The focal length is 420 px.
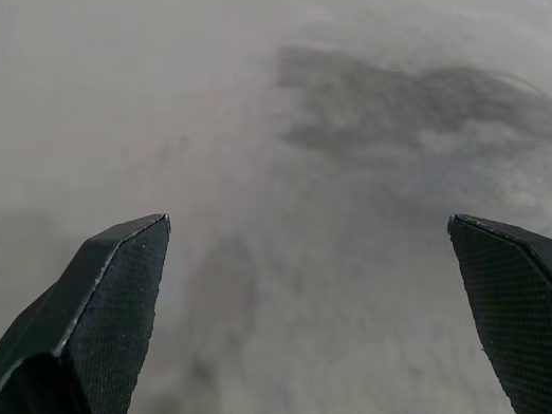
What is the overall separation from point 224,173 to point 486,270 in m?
0.143

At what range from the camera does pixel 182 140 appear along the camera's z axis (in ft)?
0.722

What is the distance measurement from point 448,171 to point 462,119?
0.062 metres

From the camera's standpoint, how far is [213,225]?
189 mm

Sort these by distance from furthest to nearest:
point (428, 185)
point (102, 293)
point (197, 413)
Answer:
point (428, 185) → point (197, 413) → point (102, 293)

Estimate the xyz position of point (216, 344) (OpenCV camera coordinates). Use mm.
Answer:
(-22, 51, 155)

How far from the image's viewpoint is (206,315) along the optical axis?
6.36 inches

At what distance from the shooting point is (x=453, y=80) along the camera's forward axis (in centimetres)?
31.7

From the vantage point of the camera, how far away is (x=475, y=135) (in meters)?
0.277

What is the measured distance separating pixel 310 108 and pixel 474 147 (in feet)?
0.358

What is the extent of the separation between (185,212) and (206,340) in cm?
6.1

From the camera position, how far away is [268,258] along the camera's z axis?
18.2cm

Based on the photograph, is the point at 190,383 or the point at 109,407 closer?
the point at 109,407

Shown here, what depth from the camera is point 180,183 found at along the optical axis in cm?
20.1

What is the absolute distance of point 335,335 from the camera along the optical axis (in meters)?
0.164

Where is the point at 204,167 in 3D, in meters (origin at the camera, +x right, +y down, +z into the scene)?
(-0.036, -0.020, 0.210)

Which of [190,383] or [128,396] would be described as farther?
[190,383]

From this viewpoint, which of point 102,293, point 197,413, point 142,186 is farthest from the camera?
point 142,186

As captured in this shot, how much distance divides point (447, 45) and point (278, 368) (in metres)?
0.318

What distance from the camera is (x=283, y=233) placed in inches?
7.55

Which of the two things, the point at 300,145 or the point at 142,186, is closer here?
the point at 142,186

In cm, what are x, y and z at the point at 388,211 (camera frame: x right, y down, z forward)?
(5.7, 0.2, 21.4)

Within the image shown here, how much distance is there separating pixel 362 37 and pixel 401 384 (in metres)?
0.272
